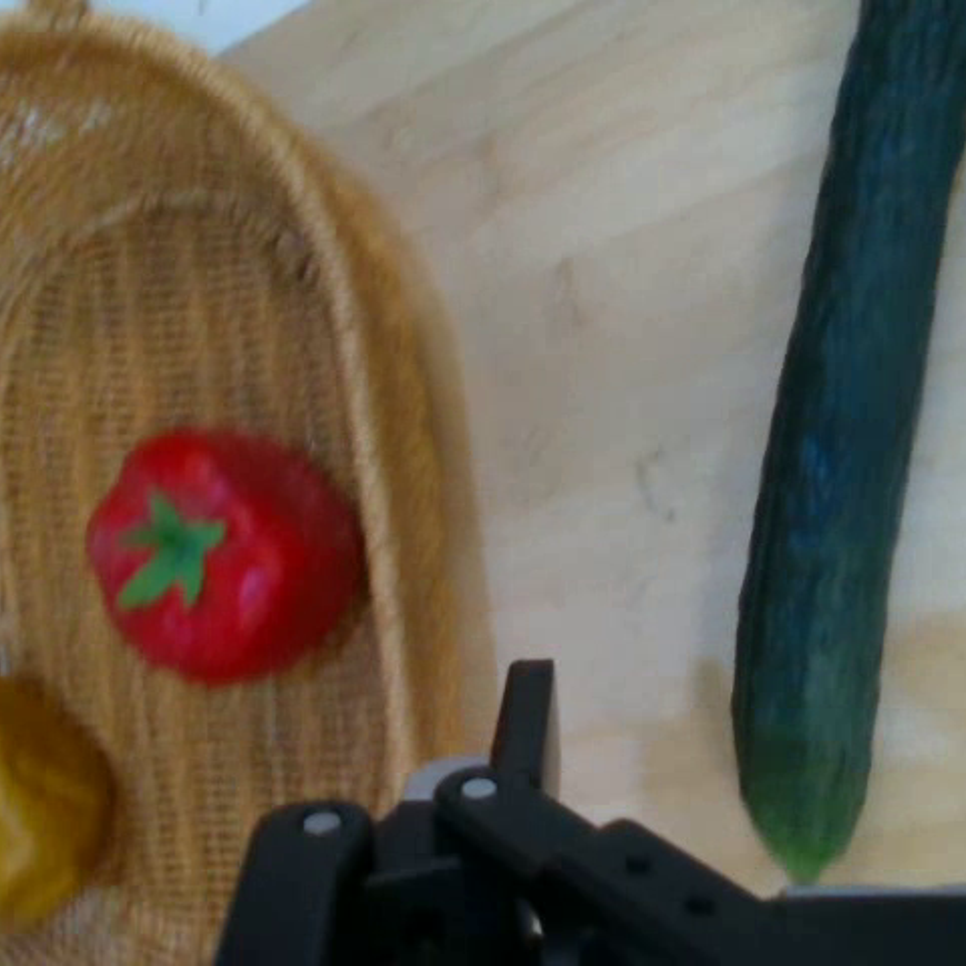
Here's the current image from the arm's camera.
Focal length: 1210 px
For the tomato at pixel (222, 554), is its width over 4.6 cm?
Yes.

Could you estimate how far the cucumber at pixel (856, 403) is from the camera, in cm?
31.6

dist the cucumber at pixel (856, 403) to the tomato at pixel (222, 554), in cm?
18.5

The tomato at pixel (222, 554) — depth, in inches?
14.0

